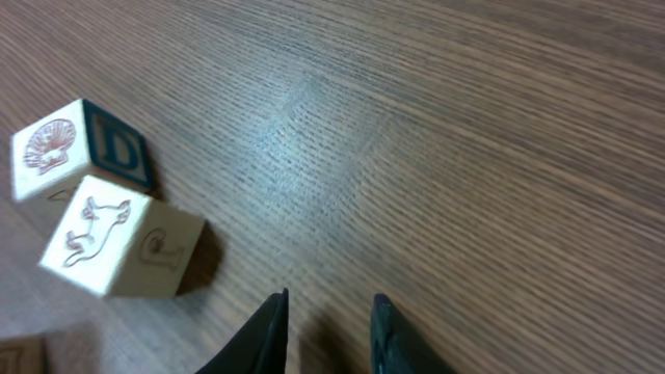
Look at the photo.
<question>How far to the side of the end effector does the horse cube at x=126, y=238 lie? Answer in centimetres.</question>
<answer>left 5.9 centimetres</answer>
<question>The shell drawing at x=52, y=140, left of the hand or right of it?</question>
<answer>left</answer>
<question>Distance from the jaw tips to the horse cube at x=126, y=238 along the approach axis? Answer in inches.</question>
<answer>~0.4 inches</answer>
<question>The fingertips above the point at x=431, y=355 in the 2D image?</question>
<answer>yes</answer>
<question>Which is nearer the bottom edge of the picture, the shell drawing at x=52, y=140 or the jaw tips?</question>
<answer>the jaw tips</answer>
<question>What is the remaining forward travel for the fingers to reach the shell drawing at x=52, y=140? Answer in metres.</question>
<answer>~0.039 metres</answer>
